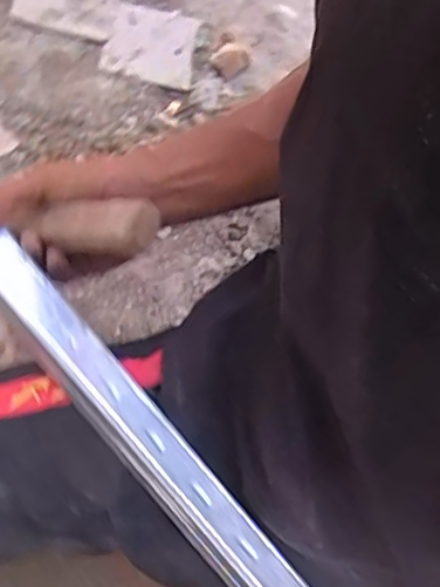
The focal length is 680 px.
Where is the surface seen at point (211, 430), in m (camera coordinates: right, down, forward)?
(-0.006, 0.100, 0.491)

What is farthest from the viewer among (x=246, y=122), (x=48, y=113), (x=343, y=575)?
(x=48, y=113)

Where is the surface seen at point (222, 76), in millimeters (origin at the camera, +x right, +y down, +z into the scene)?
(5, -357, 1170)

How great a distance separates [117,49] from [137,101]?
0.107 m

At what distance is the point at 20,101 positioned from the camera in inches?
43.25

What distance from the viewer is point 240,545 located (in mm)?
449

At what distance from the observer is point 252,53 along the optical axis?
47.05 inches

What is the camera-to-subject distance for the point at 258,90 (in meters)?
1.189

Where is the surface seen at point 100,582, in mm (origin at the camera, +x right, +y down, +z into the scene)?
(-127, 305, 694)

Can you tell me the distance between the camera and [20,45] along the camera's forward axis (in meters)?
1.149

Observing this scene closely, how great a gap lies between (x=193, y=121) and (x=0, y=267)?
2.305 ft

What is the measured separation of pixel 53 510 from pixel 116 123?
0.758m

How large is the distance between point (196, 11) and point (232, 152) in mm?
845

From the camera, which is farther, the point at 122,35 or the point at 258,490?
the point at 122,35

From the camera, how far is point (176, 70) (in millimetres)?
1181

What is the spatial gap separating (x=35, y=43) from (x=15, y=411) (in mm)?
811

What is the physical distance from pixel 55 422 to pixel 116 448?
0.076 m

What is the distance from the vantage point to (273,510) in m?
0.439

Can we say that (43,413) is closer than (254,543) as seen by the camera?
No

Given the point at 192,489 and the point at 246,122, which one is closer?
the point at 192,489

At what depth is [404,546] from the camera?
350 millimetres

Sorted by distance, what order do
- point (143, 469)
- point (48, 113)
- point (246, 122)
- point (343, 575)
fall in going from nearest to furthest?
point (343, 575)
point (143, 469)
point (246, 122)
point (48, 113)

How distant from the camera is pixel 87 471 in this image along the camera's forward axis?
0.499 m
